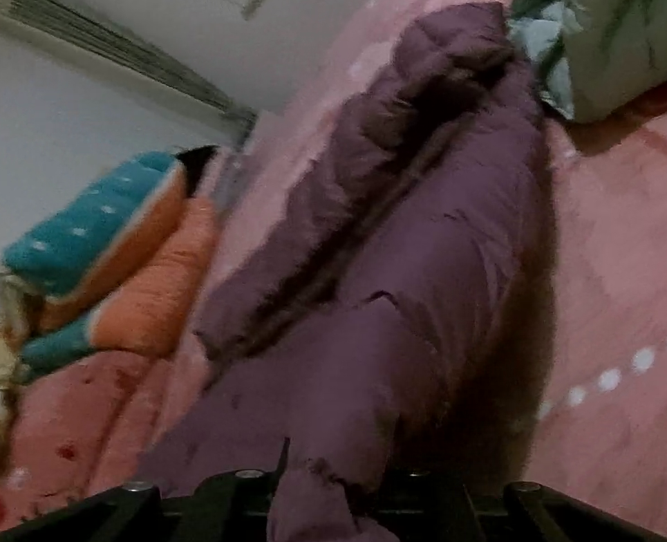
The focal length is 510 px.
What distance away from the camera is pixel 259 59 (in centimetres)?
278.5

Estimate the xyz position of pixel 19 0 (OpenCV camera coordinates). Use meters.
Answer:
(-1.862, -1.703, 2.276)

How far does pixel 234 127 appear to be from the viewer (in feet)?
9.785

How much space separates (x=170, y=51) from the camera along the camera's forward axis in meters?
2.732

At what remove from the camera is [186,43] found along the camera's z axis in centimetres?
270.1

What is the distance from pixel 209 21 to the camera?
2.628 meters

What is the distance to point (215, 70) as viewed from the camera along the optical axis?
9.264ft

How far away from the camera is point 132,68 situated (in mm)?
2630

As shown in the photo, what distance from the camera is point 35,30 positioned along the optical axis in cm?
238.2

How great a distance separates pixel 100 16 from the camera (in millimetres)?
2538
